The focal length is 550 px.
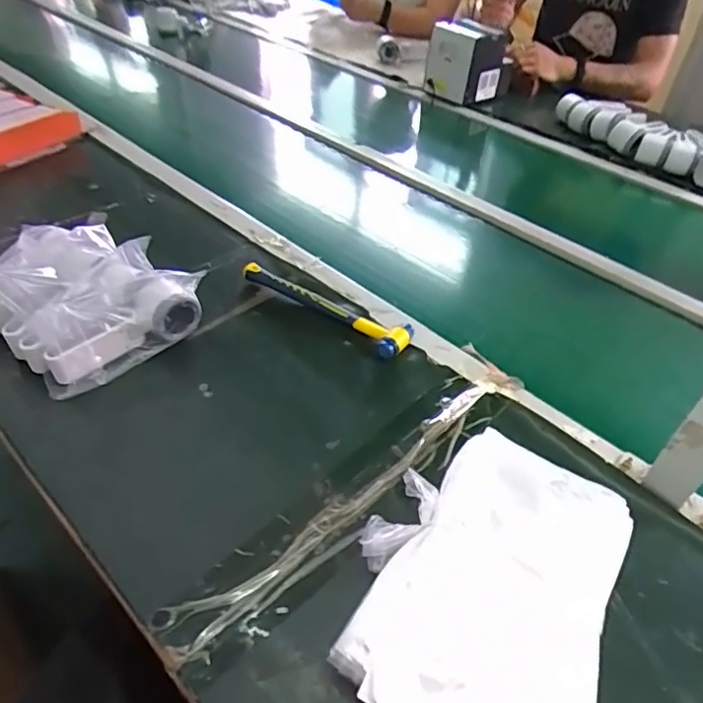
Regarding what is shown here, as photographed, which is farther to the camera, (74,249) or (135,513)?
(74,249)

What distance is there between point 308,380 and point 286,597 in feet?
0.807

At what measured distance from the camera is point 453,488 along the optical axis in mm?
462

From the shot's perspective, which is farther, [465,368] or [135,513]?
[465,368]

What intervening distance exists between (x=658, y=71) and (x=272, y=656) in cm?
160.7

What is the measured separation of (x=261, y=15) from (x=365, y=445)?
1.726m

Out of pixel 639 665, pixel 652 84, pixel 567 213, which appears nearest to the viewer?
pixel 639 665

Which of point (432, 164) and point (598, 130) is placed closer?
point (598, 130)

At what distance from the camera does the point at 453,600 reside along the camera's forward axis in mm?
392

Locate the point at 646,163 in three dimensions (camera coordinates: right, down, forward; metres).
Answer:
(0.588, -0.375, 1.098)

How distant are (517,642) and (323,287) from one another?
48.9 cm

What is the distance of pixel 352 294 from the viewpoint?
0.738 meters

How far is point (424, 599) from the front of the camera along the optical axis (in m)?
0.393

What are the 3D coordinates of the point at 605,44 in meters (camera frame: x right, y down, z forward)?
(0.666, -0.802, 1.452)

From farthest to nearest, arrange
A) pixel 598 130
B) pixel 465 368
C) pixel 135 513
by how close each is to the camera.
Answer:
pixel 598 130, pixel 465 368, pixel 135 513

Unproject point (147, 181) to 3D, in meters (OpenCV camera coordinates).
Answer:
(-0.341, -0.283, 0.939)

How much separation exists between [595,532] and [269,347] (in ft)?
1.313

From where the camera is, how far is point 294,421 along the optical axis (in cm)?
58.3

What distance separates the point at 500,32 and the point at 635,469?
1.146 m

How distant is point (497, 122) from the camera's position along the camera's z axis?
1.286 m

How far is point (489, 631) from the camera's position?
0.381m

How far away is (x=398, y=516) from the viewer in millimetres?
492

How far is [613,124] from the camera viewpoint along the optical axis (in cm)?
113.0
